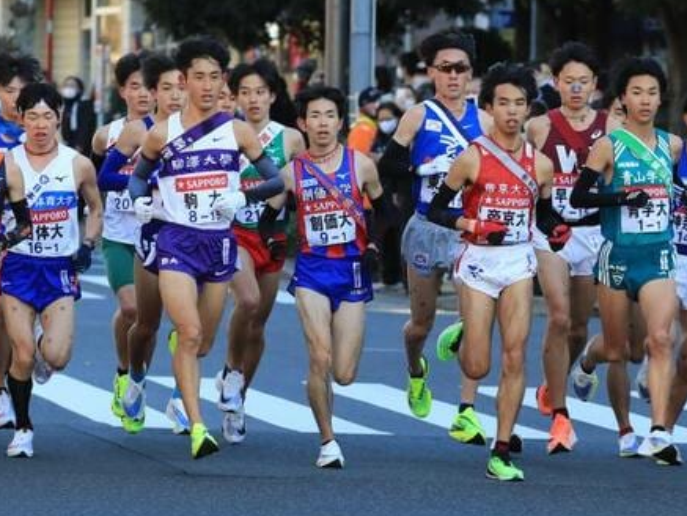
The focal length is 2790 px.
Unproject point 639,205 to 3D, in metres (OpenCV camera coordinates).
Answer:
(1.35, -0.24, 12.78)

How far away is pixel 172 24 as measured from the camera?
168 ft

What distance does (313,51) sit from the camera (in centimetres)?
5553

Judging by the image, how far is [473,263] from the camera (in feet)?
41.1

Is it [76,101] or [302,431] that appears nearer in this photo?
[302,431]

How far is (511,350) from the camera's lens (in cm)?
1244

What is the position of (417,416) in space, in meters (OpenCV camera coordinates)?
(0.38, 0.81, 14.33)

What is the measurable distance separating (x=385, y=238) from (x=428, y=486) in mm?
13579

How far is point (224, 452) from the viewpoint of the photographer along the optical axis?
522 inches

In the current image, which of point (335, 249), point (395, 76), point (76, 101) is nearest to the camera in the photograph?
point (335, 249)

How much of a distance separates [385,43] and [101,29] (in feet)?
76.9

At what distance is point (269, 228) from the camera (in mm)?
13368

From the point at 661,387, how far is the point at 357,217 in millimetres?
1615

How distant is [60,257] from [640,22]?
40701 millimetres

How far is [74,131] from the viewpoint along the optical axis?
27.0m

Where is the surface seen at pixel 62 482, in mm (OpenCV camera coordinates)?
(-1202, 957, 11935)

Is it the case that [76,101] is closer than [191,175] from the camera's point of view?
No

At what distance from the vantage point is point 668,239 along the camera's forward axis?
509 inches

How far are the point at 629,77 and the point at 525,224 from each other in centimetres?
98

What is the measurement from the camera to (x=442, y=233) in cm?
1368

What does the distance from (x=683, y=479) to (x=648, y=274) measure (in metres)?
0.96

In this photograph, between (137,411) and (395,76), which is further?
(395,76)

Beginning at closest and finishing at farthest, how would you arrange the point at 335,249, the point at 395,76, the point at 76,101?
the point at 335,249, the point at 76,101, the point at 395,76
